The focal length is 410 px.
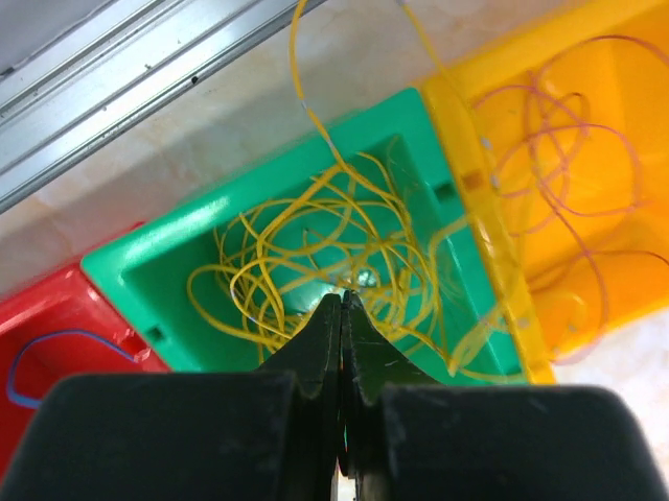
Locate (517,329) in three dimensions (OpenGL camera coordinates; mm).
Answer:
(70, -31, -159)

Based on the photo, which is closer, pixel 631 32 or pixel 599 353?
pixel 631 32

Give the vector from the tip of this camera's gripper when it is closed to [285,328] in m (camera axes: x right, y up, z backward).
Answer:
(-0.030, -0.023, -0.074)

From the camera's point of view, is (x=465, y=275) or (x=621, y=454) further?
(x=465, y=275)

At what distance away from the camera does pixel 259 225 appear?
0.685 feet

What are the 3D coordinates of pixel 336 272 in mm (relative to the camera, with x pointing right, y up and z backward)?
(-2, -12, -222)

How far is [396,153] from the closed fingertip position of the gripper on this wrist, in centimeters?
5.9

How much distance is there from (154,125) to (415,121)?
130mm

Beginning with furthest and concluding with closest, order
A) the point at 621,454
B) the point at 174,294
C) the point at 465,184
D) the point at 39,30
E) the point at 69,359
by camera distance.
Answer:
1. the point at 69,359
2. the point at 39,30
3. the point at 174,294
4. the point at 465,184
5. the point at 621,454

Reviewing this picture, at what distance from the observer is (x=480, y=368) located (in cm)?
19.1

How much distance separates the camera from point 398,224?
216 mm

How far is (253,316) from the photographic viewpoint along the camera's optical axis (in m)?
0.21

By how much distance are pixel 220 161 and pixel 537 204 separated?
6.69 inches

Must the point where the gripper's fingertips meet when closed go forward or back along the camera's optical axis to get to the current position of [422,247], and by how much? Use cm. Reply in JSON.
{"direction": "forward", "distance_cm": 4.1}

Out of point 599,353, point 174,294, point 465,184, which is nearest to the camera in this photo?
point 465,184

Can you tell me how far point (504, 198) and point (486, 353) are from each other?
3.56 inches

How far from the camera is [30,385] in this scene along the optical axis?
0.22m

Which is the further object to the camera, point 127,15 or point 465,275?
point 127,15

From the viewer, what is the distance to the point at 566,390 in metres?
0.03

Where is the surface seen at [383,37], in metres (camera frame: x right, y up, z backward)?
(0.020, 0.097, -0.184)

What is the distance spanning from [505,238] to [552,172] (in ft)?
0.33

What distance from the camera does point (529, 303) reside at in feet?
0.51

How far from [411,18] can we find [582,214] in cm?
14.1

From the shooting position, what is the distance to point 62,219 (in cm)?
20.3

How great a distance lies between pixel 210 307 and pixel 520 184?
6.65 inches

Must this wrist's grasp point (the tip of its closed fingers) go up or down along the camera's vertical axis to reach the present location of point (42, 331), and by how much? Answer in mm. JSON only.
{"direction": "down", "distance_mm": 25}

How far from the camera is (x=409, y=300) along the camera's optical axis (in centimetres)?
23.1
